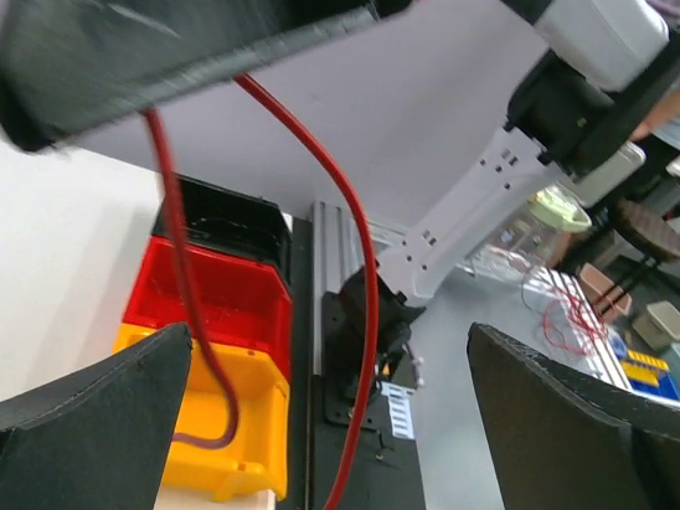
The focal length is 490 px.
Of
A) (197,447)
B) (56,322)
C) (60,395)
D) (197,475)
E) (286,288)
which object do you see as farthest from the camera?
(286,288)

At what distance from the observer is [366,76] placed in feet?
2.287

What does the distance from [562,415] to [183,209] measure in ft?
1.904

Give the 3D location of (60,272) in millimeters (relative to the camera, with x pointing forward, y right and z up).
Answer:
(531, -311, -19)

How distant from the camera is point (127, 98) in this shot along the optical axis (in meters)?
0.078

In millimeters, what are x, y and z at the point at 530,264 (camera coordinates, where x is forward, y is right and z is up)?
(892, 347, -18)

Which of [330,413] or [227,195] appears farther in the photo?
[227,195]

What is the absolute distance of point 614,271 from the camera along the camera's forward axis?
10.917ft

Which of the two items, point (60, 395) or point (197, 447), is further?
point (197, 447)

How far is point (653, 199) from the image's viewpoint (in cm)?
253.7

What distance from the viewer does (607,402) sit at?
84 millimetres

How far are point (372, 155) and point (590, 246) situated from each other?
99.30 inches

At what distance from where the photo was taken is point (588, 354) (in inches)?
33.65

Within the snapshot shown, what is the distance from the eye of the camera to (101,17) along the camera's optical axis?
75mm

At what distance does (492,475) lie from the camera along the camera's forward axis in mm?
581

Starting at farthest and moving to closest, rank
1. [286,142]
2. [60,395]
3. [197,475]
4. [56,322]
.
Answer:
[286,142], [56,322], [197,475], [60,395]

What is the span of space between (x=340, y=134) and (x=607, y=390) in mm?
698

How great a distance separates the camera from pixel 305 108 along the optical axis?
724 millimetres

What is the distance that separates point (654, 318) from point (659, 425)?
365.8 centimetres

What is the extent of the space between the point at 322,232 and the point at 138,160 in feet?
0.988

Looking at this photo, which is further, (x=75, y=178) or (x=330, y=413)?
(x=75, y=178)

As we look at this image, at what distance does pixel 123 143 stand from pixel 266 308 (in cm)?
35.2

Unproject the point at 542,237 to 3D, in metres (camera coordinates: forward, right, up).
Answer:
(0.855, 0.354, 0.030)
